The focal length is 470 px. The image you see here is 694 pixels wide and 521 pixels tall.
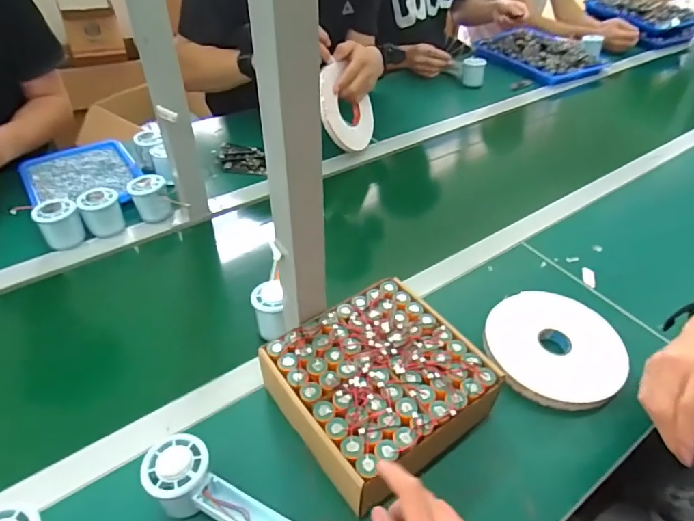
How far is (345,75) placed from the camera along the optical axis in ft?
2.918

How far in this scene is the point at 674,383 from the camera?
1.329 feet

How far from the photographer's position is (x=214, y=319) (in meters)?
1.501

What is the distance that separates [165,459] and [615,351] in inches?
20.57

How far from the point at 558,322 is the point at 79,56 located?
7.965ft

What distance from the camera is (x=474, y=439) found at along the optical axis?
501 mm

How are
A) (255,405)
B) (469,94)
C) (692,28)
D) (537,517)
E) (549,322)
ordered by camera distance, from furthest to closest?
(692,28) → (469,94) → (549,322) → (255,405) → (537,517)

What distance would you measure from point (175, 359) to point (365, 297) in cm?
109.8

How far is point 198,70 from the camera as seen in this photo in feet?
3.421

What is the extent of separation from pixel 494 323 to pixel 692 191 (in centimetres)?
65.0

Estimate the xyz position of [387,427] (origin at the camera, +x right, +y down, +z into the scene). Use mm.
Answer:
(39, 157, 443)

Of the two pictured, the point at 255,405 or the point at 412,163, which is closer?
the point at 255,405

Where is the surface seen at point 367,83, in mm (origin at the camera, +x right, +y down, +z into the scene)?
(41, -343, 914)

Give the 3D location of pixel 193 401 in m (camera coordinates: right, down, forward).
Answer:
(-0.175, 0.160, 0.543)

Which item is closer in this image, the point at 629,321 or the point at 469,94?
the point at 629,321

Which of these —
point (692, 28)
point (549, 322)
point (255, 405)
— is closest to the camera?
point (255, 405)

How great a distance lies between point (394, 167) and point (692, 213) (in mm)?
940

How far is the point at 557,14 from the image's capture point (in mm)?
1701

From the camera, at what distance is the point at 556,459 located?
0.504 meters

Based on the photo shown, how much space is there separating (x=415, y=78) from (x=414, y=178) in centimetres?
44.9

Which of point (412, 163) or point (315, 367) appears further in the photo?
point (412, 163)

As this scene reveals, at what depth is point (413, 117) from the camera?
53.62 inches

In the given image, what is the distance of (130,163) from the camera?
0.883 m
